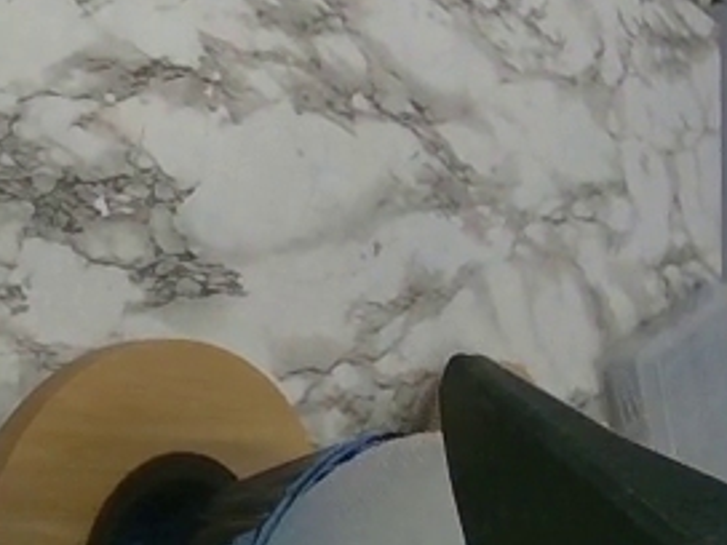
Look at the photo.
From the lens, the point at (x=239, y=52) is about 19.8 in away.
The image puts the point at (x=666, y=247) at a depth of 33.9 in.
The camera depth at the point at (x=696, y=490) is 4.0 in.
